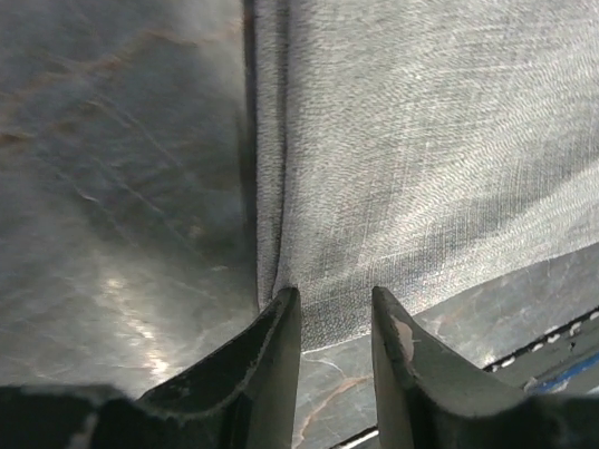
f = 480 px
Q1. Could you tell me how far apart the point at (300,376) and the point at (481,373) really are? No need to be exact.
A1. 112 millimeters

Q2. In three-dimensional space, how far apart are the point at (6,66) and the point at (447,305)? No need to be exact.
A2. 168 millimeters

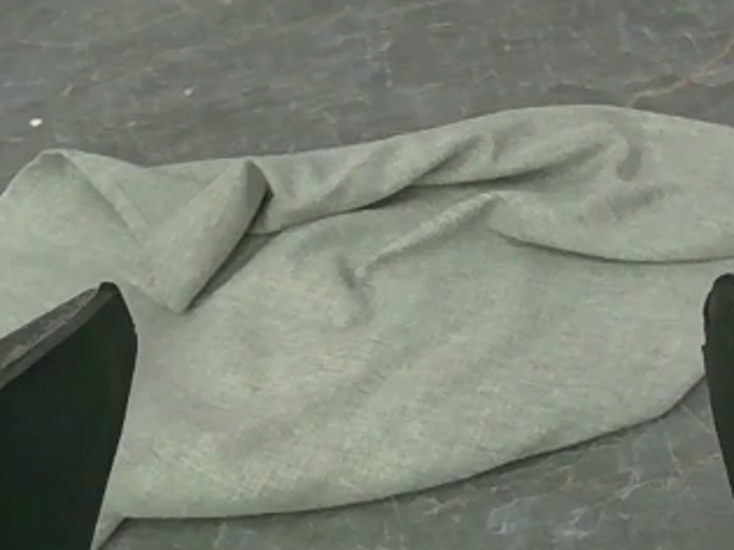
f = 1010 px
Q3. Could you tell me how far apart the point at (154,138) and the point at (471,273) really are? No need to be exact.
A3. 226 millimeters

Q4. In three-dimensional space, how far apart are the point at (732,201) and the point at (392,17)? No need to be exact.
A4. 264 millimeters

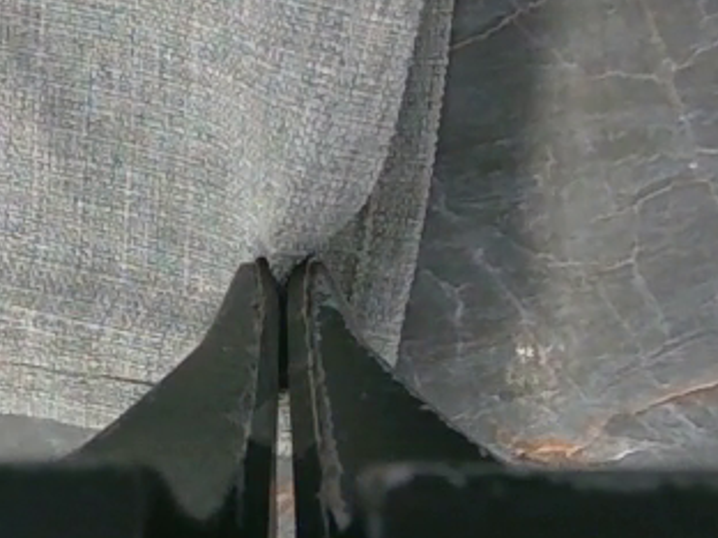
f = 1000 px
Q5. Could you tell me how far apart the point at (242,159) and the point at (541,394) really are? No need to be exact.
A5. 63 millimeters

Q6. In three-dimensional space, how far apart are the point at (123,93) and the point at (284,339)? No need to be exact.
A6. 57 millimeters

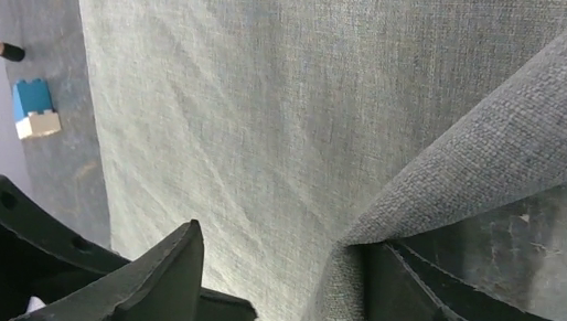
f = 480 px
Q7. Could you tell me how far apart the point at (115,83) and the point at (383,174) really are? No need to be exact.
A7. 277 millimeters

Q8. In three-dimensional space, how far apart are the point at (500,9) and the point at (353,138)? No need to be exact.
A8. 81 millimeters

